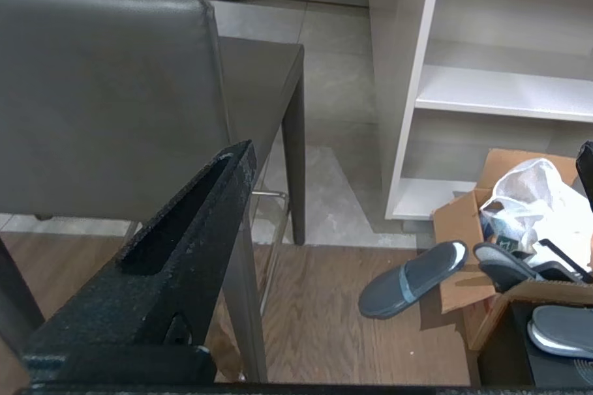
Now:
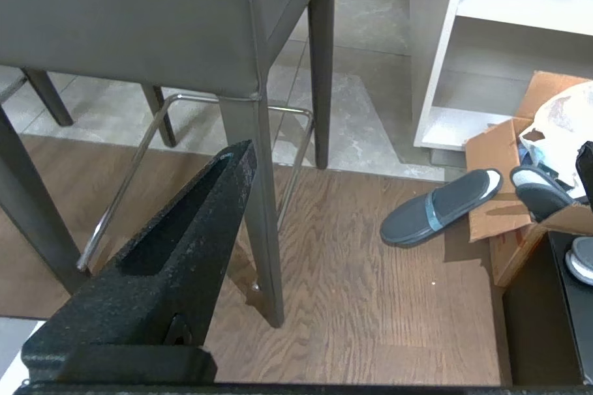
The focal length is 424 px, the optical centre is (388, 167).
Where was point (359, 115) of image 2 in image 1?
[332, 188]
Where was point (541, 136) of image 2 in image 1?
[501, 206]
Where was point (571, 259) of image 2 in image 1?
[532, 329]
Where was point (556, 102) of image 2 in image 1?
[510, 177]
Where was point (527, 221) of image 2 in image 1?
[492, 292]
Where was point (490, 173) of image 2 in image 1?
[456, 245]
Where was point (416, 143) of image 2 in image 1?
[387, 215]
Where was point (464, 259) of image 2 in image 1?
[440, 325]
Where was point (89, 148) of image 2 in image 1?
[69, 241]
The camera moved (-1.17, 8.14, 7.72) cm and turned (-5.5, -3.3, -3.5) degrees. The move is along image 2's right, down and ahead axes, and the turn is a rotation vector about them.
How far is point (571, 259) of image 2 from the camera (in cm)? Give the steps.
In image 1: (532, 329)
Lens distortion: small
Corrected for the turn = (532, 329) rotated by (5.5, 3.3, 3.5) degrees = (546, 296)
Parallax in y = 296 - 259 = 37 px
Pixels from centre = 296 - 167 = 129 px
Depth = (focal length * move down - pixels from centre * move ahead) / parallax = (424 * 8.14 - 129 * 7.72) / 37 = (3451.36 - 995.88) / 37 = 2455.48 / 37 = 66.4 cm
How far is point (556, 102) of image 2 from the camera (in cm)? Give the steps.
In image 1: (510, 177)
Lens distortion: small
Corrected for the turn = (510, 177) rotated by (5.5, 3.3, 3.5) degrees = (538, 144)
Parallax in y = 144 - 102 = 42 px
Pixels from centre = 144 - 167 = -23 px
Depth = (focal length * move down - pixels from centre * move ahead) / parallax = (424 * 8.14 - (-23) * 7.72) / 42 = (3451.36 - (-177.56)) / 42 = 3628.92 / 42 = 86.4 cm
